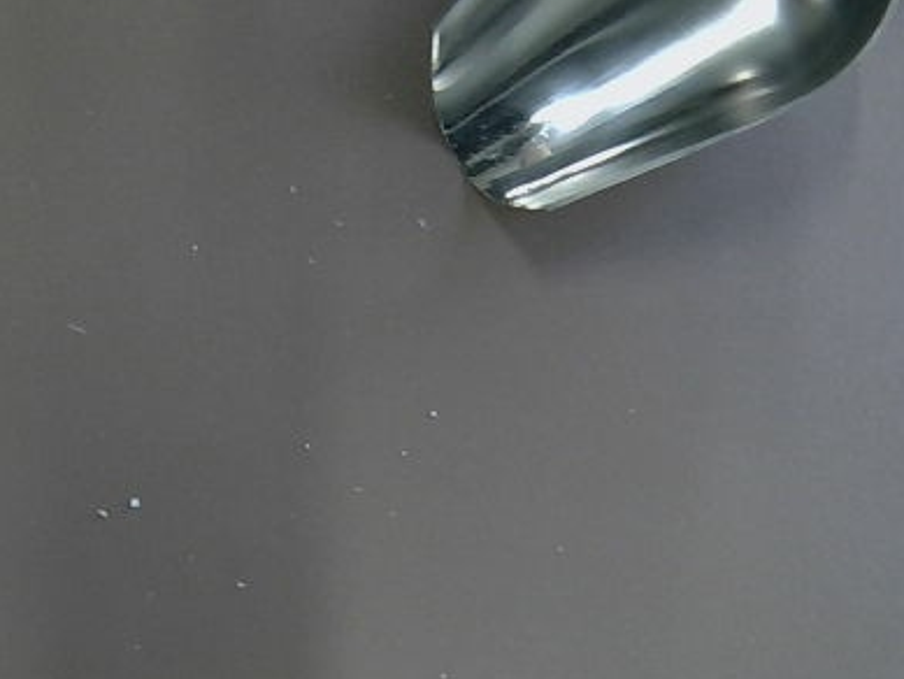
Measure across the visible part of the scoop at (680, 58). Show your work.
Real span ≈ 13.0 cm
Edge pixels: (433, 58), (854, 58)
Apparent span = 854 - 433 = 421 px
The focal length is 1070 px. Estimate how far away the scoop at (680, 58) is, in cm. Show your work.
Depth = focal length * real span / apparent span = 1070 * 13.0 / 421 = 33.0 cm
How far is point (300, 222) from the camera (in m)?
0.35
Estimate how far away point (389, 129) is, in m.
0.35
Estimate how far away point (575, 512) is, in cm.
35.2
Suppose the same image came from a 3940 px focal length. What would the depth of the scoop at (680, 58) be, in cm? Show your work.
Depth = focal length * real span / apparent span = 3940 * 13.0 / 421 = 121.7 cm
